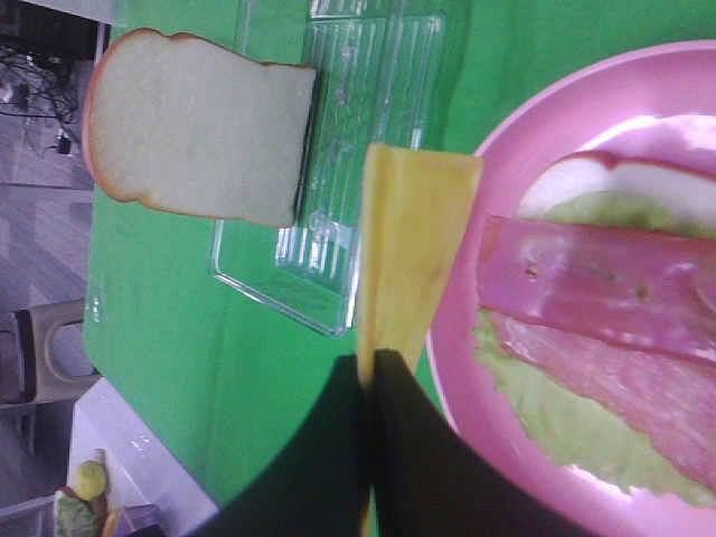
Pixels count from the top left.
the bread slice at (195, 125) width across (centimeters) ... 13
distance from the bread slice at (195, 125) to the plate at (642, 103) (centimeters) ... 23
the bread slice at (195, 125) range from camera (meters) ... 0.32
